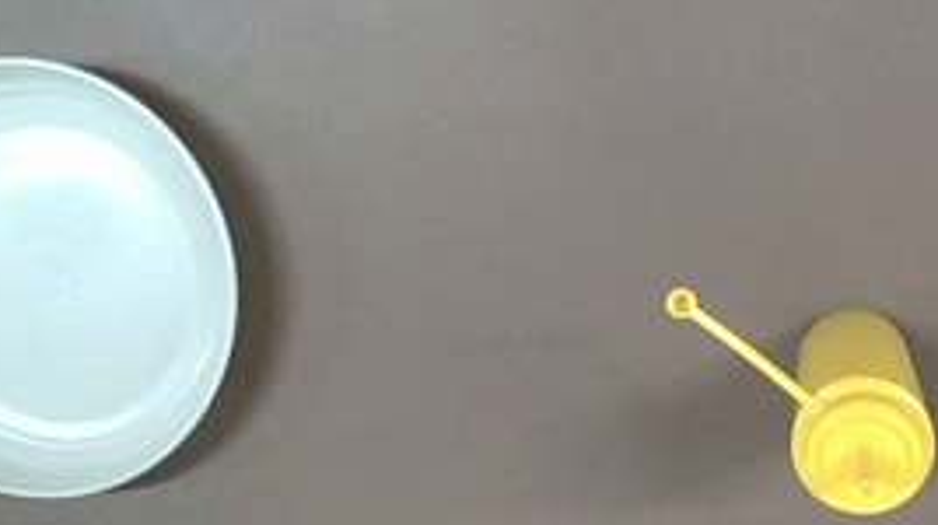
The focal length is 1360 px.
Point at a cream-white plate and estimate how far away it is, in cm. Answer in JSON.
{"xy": [26, 239], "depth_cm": 61.6}
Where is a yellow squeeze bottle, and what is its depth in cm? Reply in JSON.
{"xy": [866, 446], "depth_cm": 44.1}
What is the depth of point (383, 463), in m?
0.619
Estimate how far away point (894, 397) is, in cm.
45.1
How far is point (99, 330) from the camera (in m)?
0.619
